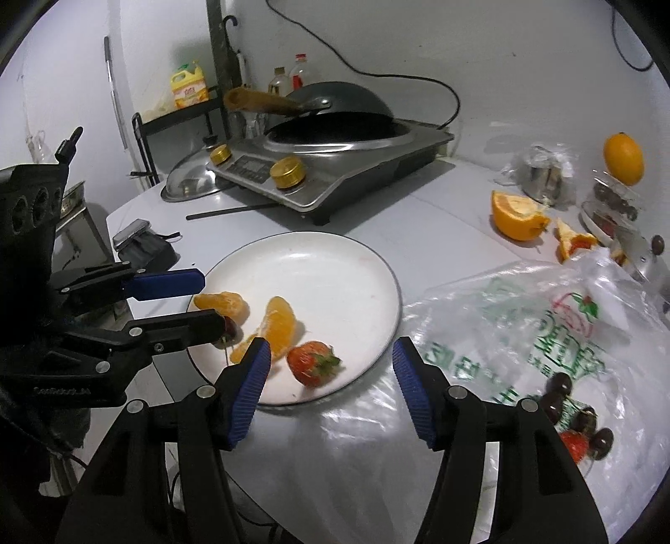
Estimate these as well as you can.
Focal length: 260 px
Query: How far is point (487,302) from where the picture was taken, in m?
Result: Maybe 0.176 metres.
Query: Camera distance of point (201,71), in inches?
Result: 27.0 inches, roughly.
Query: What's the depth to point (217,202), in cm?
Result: It's about 44.2 centimetres away.
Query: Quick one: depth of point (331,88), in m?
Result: Close to 0.414 metres.
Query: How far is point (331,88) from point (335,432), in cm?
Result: It's about 54.3 centimetres.
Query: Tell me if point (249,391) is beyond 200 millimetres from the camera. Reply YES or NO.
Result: NO
